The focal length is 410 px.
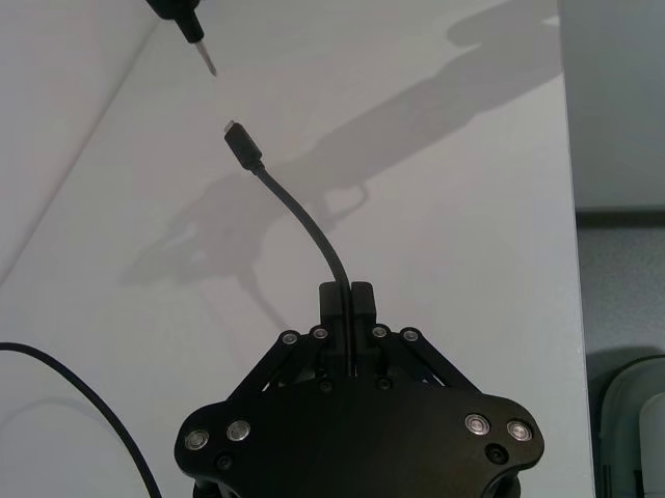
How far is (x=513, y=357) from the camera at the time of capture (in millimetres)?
231

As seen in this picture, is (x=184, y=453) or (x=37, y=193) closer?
(x=184, y=453)

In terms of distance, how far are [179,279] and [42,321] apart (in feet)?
0.477

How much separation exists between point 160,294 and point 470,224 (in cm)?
24.9

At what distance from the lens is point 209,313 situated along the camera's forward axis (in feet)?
1.017

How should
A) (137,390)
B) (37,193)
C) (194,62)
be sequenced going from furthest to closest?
(194,62), (37,193), (137,390)

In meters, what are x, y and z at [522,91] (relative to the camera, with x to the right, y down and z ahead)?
(0.161, -0.135, 0.343)

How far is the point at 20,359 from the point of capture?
0.354 meters

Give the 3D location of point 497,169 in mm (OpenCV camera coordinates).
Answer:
(124, -61, 306)

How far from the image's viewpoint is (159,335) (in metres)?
0.313

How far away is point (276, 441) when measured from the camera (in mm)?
102

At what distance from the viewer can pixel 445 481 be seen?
0.303 feet

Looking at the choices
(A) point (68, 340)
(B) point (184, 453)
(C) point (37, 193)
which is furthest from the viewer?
(C) point (37, 193)

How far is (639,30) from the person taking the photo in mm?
764

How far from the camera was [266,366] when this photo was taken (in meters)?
0.141

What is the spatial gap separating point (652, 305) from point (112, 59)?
126.8 centimetres

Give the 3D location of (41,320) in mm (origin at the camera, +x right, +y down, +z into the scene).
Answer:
(-265, 63, 370)

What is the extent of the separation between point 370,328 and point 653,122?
1.078 m

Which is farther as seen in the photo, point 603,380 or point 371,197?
point 603,380

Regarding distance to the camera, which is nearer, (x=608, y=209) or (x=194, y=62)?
(x=194, y=62)

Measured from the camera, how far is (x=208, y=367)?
28.5 cm

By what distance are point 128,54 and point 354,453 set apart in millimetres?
719

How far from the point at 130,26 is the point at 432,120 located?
0.552 meters
